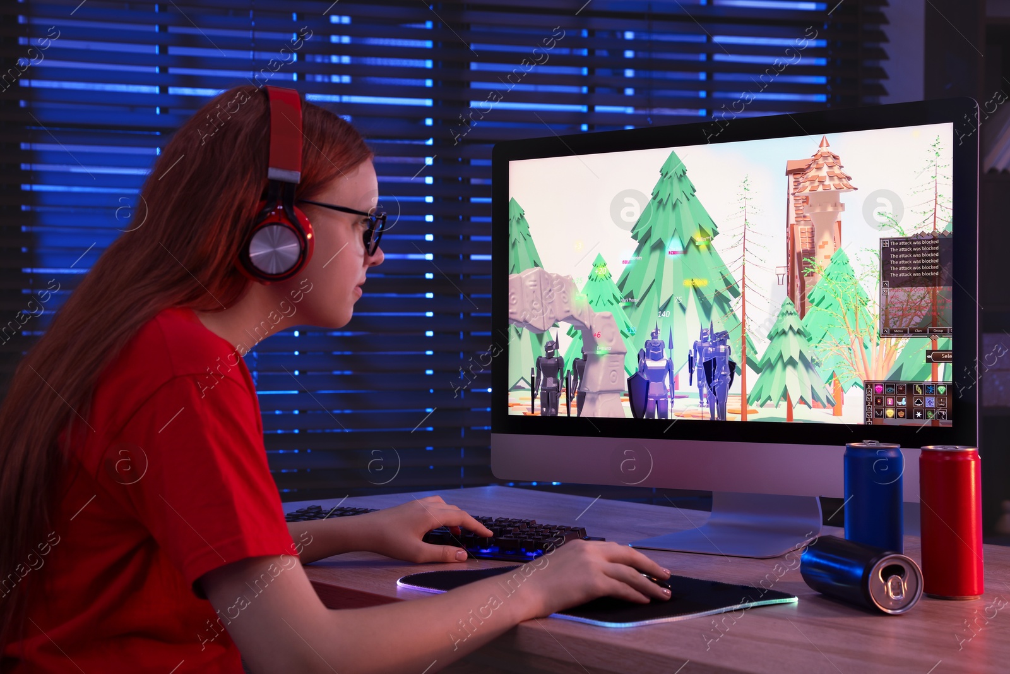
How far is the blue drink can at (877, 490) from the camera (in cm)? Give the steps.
Opposite edges: (873, 440), (873, 546)
True size ≈ 11.3 cm
Apparent size = 546 - 440 = 106 px
Focal length ≈ 830 px
Depth = focal length * true size / apparent size = 830 * 11.3 / 106 = 88.5 cm
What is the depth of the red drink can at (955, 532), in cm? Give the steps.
Opposite edges: (950, 445), (953, 599)
True size ≈ 15.5 cm
Apparent size = sqrt((953 - 950)^2 + (599 - 445)^2) = 154 px
Depth = focal length * true size / apparent size = 830 * 15.5 / 154 = 83.5 cm
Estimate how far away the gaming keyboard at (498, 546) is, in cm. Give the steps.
Opposite edges: (286, 515), (603, 540)
True size ≈ 38.7 cm
Apparent size = sqrt((603 - 286)^2 + (540 - 515)^2) = 318 px
Depth = focal length * true size / apparent size = 830 * 38.7 / 318 = 101.0 cm
